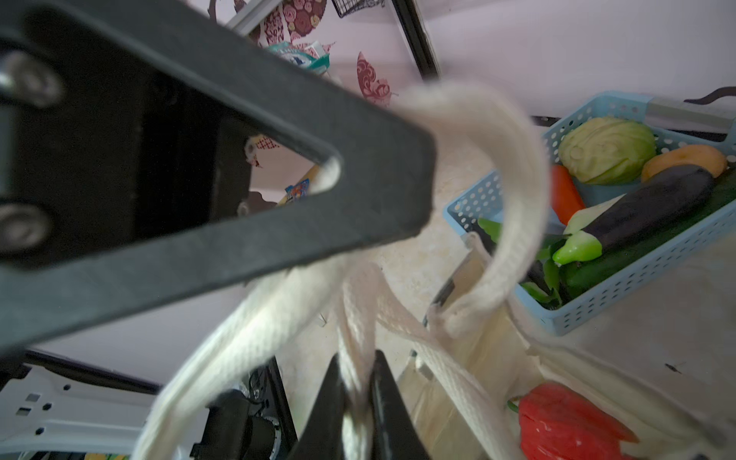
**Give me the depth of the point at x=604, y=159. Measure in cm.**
Estimated at 33.6 cm.

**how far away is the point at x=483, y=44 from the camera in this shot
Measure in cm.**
It's 54.0 cm away.

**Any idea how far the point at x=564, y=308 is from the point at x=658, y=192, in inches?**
roughly 5.7 in

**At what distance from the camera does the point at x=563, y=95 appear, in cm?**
Roughly 48.9 cm.

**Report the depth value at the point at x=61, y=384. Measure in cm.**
Roughly 26.6 cm.

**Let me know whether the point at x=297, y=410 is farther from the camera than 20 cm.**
yes

